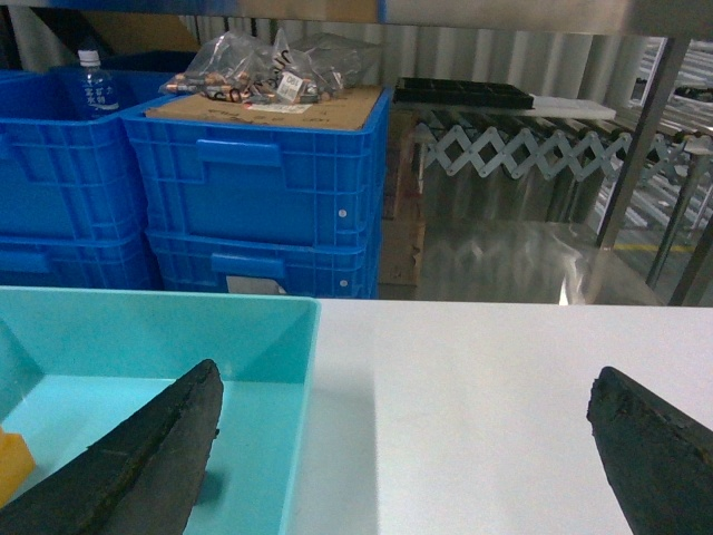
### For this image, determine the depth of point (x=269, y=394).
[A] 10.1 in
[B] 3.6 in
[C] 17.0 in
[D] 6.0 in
[C]

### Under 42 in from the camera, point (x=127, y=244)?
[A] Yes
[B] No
[A]

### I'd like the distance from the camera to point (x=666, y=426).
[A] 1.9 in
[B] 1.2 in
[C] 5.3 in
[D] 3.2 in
[D]

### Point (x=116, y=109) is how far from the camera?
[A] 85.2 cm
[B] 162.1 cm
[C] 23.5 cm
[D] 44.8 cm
[A]

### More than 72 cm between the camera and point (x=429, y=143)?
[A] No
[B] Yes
[B]

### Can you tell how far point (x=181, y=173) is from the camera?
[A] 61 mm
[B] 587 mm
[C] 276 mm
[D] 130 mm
[B]

